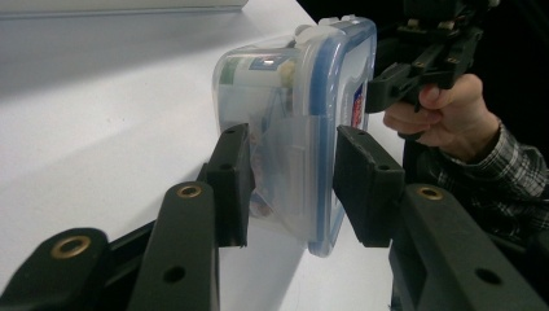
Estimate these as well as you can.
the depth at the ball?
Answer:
I can't tell, because I don't see any ball.
